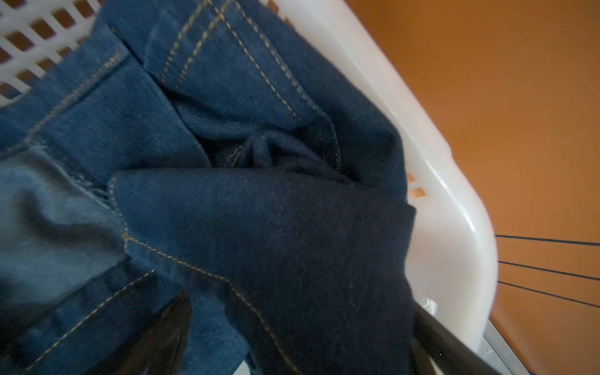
estimated depth of the point at <75, 216> (inches): 4
range to the point at <487, 42> (inches): 5
estimated depth of the point at <496, 178> (inches): 6
the point at <433, 191> depth value (inches): 5
true distance the point at <75, 216> to the point at <535, 106> (inches): 10
range to the point at <535, 106> (inches): 5
the point at <447, 312> camera range (inches): 4
